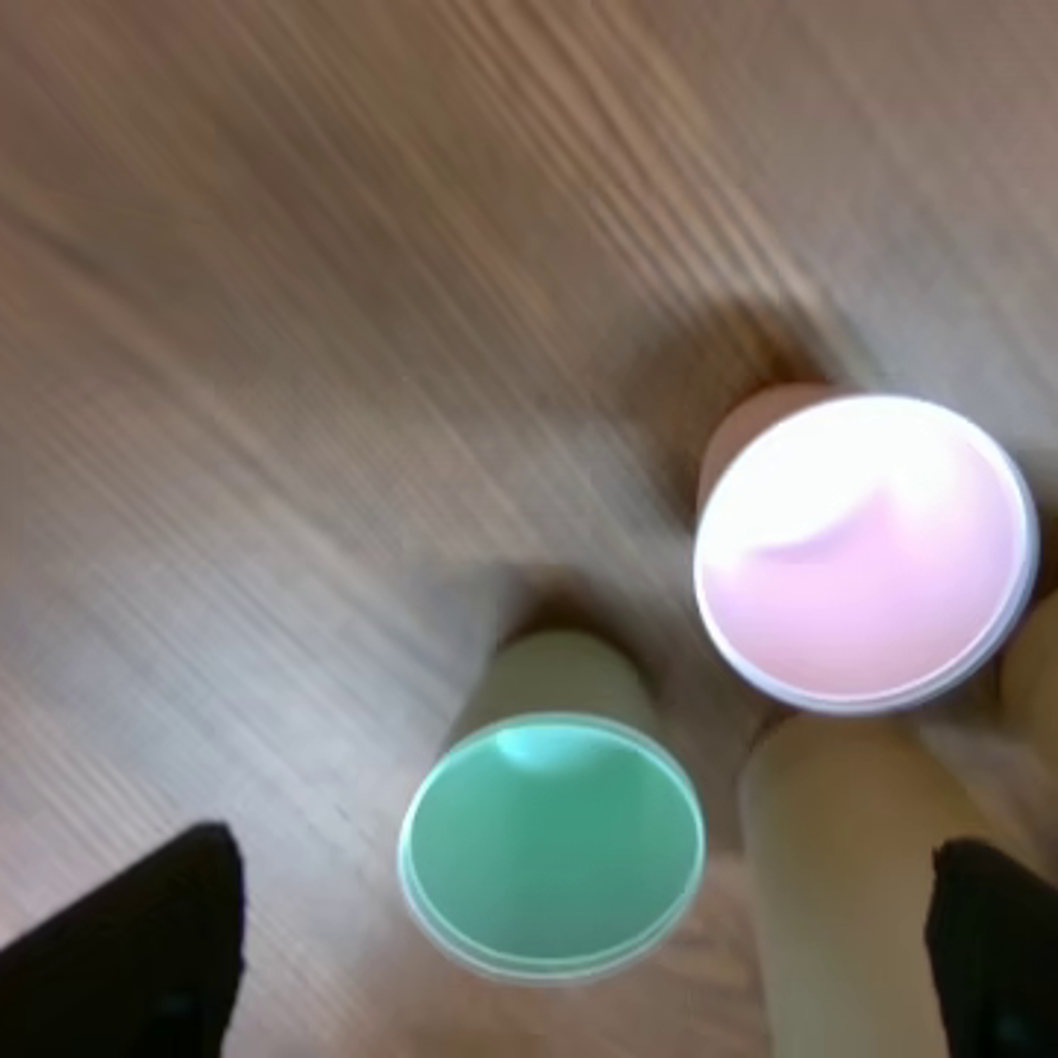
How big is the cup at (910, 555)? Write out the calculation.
Physical size ≈ 7.6 cm
Endpoints: (698, 538), (1032, 566)
Apparent size = √((1032 - 698)² + (566 - 538)²) = 335 px
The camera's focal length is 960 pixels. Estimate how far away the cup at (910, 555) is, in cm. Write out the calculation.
Distance = focal length × physical size / apparent size = 960 × 7.6 / 335 = 21.8 cm
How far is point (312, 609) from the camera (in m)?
0.313
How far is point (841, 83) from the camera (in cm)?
26.8
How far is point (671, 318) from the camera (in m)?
0.286
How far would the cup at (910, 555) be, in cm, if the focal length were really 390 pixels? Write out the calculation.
Distance = focal length × physical size / apparent size = 390 × 7.6 / 335 = 8.8 cm
